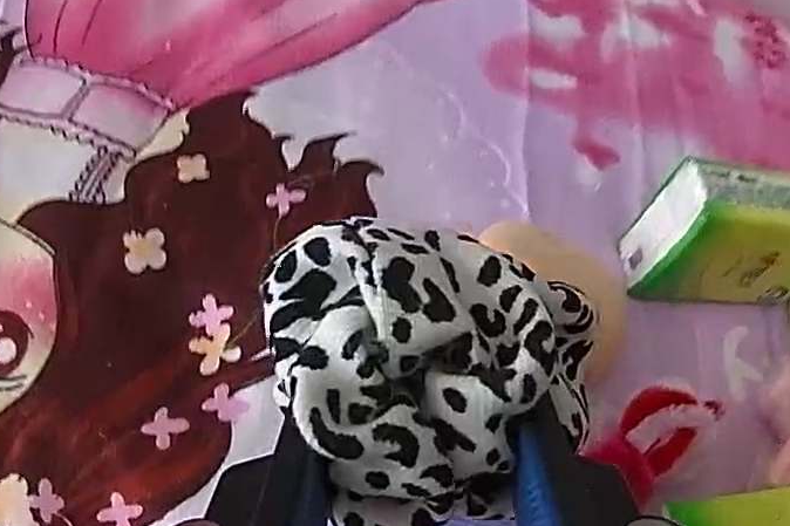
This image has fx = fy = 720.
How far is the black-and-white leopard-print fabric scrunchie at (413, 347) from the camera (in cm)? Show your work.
True span ≈ 4.4 cm
Opposite edges: (417, 233), (457, 512)
Apparent span = √((457 − 417)² + (512 − 233)²) = 282 px
Distance = focal length × true span / apparent span = 720 × 4.4 / 282 = 11.2 cm
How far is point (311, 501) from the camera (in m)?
0.09
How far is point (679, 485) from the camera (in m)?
0.18
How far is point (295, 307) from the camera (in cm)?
11.1
